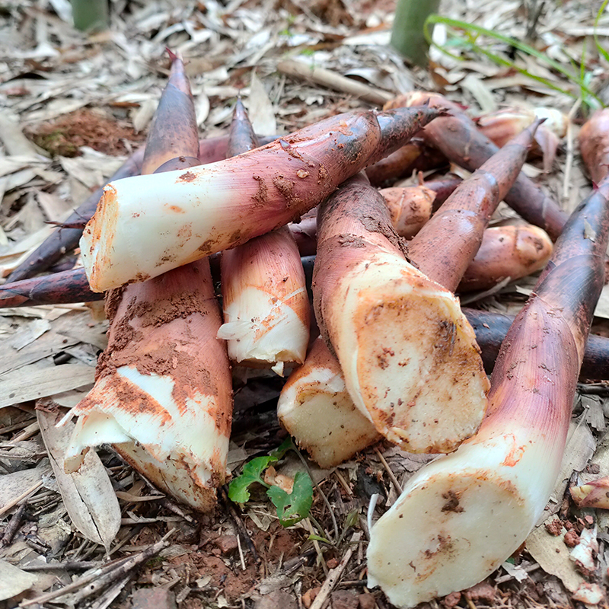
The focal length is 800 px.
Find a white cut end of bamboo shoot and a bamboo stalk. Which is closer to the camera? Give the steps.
White cut end of bamboo shoot: pixel (408, 355), depth ~ 35.3 cm
Bamboo stalk: pixel (233, 196), depth ~ 40.7 cm
Depths: 35.3 < 40.7
Closer: white cut end of bamboo shoot
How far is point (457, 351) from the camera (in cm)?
35.7
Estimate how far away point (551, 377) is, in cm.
39.2
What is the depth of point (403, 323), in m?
0.353
